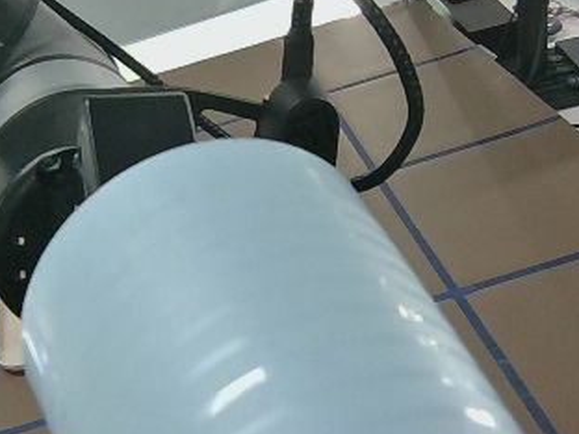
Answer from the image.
If I'm looking through this camera, how far away is the spot at pixel column 264, row 165 (m)?
0.169 m
How far is the spot at pixel column 511, row 52 from where the picture was taken (m)?
1.307 m
Estimate the distance from the camera to the spot at pixel column 520, row 344. [m]
0.788 m
Give me the range from the camera to the spot at pixel column 203, row 379. [m]
0.132 m
